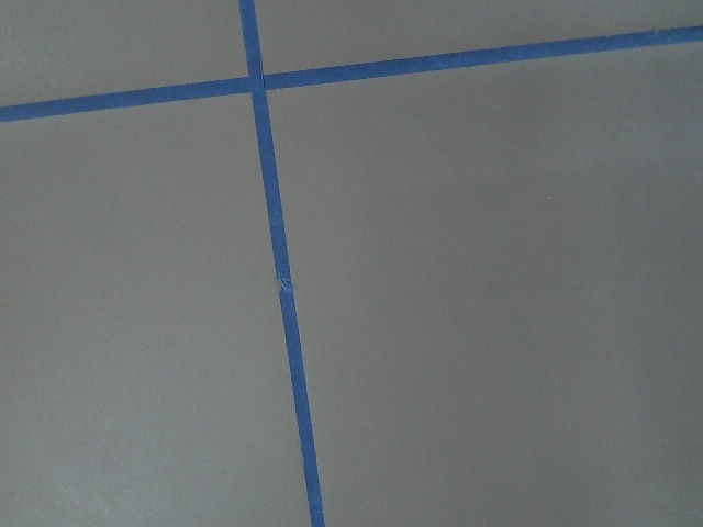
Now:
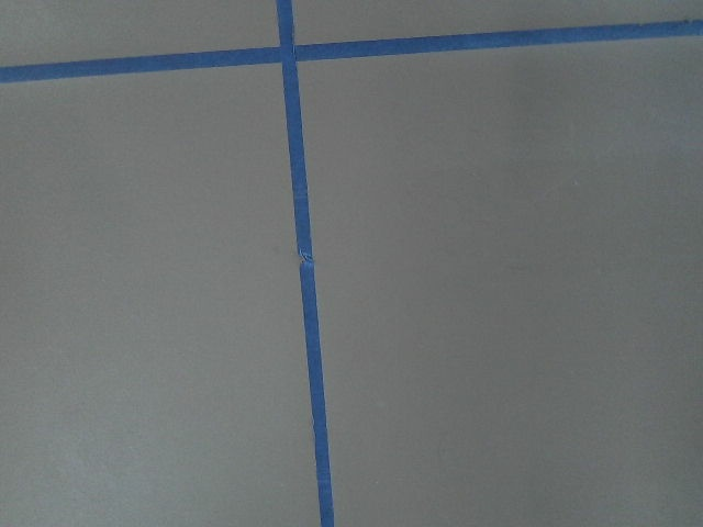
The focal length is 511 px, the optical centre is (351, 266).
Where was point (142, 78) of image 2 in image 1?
[115, 114]
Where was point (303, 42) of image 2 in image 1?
[271, 71]
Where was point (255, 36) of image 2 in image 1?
[224, 68]
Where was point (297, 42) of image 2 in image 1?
[265, 71]
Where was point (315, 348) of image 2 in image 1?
[299, 371]
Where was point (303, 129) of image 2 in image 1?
[276, 156]
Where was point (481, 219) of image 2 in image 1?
[457, 236]
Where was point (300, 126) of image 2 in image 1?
[272, 154]
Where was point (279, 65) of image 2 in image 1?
[248, 95]
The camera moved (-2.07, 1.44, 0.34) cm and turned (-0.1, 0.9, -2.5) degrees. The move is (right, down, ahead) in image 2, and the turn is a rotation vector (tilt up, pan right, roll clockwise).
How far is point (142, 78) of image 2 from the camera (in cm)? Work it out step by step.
Match in image 1: (115, 114)
Lens distortion: small
Without the rotation = (115, 114) rotated by (0.1, -0.9, 2.5) degrees = (112, 102)
Shift in x = 112 - 142 = -30 px
Pixels from centre = 112 - 351 = -239 px
Depth = (focal length · move right - pixels from centre · move ahead) / shift = (511 · (-2.07) - (-239) · 0.34) / (-30) = (-1057.77 - (-81.26)) / (-30) = -976.51 / (-30) = 32.6 cm
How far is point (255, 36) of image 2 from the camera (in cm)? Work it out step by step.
Match in image 1: (224, 68)
Lens distortion: small
Without the rotation = (224, 68) rotated by (0.1, -0.9, 2.5) degrees = (224, 61)
Shift in x = 224 - 255 = -31 px
Pixels from centre = 224 - 351 = -127 px
Depth = (focal length · move right - pixels from centre · move ahead) / shift = (511 · (-2.07) - (-127) · 0.34) / (-31) = (-1057.77 - (-43.18)) / (-31) = -1014.59 / (-31) = 32.7 cm
